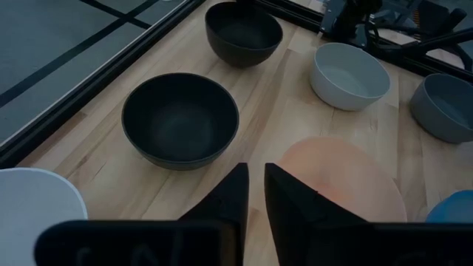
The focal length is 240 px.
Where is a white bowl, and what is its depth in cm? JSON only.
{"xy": [350, 82], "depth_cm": 54.6}
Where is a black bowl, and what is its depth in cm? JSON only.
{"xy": [244, 30], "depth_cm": 52.7}
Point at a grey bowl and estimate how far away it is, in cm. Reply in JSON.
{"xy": [442, 98], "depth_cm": 54.8}
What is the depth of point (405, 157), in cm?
44.9
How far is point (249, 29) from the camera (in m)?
0.53
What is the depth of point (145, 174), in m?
0.33
